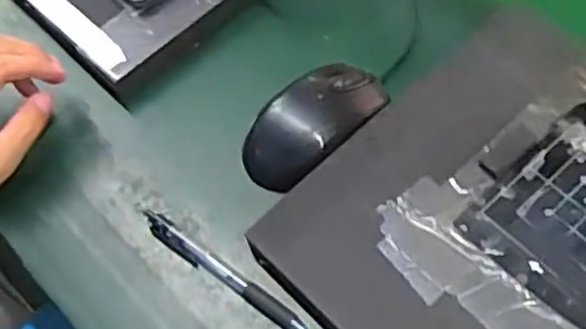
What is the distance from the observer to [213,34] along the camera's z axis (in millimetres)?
551

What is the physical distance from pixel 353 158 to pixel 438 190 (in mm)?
58

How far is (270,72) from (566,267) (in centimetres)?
25.6

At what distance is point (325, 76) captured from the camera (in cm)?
50.7

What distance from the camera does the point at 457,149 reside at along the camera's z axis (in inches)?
18.40

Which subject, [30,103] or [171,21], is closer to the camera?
[30,103]

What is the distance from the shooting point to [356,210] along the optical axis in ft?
1.48

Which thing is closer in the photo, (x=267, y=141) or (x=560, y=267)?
(x=560, y=267)

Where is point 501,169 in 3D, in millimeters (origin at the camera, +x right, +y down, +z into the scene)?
(131, 4, 458)

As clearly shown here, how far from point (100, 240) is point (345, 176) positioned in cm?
17.0

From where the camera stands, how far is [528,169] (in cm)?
45.8

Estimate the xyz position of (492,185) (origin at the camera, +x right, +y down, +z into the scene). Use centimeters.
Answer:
(12.5, 1.3, 45.5)

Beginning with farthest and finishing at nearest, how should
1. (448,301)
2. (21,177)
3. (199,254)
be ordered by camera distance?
(21,177) → (199,254) → (448,301)

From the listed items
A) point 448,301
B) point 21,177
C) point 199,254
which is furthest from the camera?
point 21,177

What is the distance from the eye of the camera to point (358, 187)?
0.46 metres

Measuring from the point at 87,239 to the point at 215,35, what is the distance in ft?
0.61

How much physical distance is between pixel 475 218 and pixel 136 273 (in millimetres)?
219

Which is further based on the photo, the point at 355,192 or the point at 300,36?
the point at 300,36

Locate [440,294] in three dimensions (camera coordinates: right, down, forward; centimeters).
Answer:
(8.7, 7.7, 42.5)

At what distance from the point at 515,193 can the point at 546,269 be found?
0.05m

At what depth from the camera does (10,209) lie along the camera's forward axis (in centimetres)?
50.0

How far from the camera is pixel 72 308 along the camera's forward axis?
45.7cm

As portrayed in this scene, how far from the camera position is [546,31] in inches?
19.91
